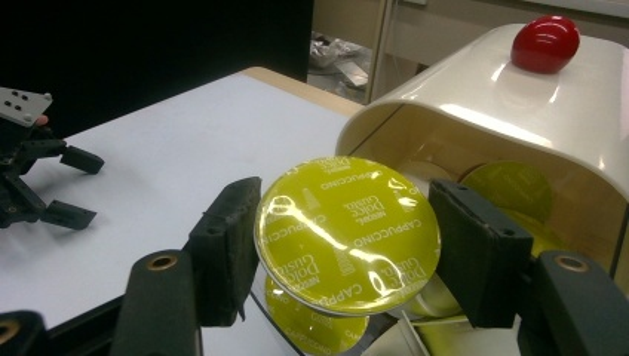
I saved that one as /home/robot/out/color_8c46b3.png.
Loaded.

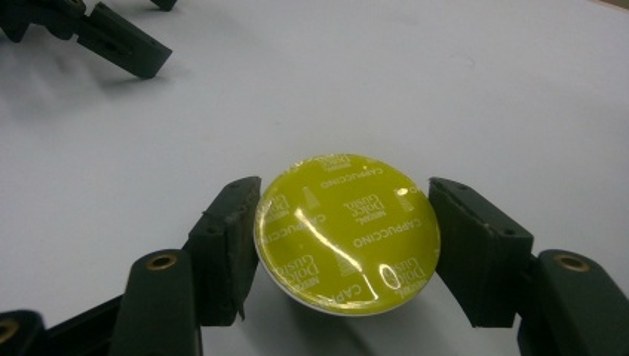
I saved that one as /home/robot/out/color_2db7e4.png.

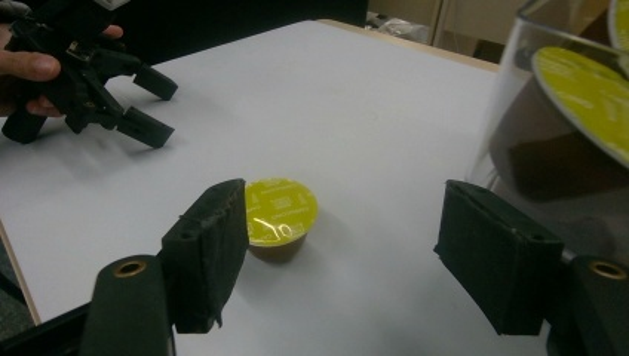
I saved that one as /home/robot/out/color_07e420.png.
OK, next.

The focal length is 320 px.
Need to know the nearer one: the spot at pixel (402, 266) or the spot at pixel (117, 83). spot at pixel (402, 266)
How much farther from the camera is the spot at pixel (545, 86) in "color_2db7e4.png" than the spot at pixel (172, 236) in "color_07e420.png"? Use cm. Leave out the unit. 14.0
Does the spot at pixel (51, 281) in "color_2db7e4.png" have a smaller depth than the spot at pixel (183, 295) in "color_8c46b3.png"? No
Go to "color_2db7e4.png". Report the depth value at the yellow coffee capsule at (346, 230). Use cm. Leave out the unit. 7.6
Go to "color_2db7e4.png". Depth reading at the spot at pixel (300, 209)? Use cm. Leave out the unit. 7.9
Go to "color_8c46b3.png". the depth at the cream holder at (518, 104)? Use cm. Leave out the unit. 12.8
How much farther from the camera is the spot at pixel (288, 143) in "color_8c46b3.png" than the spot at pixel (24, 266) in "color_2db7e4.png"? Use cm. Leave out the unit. 35.1
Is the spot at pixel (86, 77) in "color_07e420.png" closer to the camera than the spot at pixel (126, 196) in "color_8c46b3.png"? Yes
